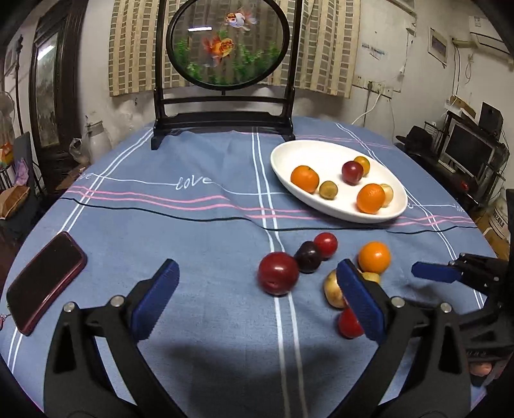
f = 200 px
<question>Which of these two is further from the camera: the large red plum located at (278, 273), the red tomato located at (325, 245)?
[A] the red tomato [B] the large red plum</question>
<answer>A</answer>
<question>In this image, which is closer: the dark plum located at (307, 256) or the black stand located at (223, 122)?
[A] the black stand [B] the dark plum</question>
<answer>B</answer>
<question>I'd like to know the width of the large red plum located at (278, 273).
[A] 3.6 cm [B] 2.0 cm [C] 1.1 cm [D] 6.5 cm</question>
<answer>A</answer>
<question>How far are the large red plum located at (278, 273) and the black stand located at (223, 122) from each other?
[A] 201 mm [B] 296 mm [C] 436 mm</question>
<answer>C</answer>
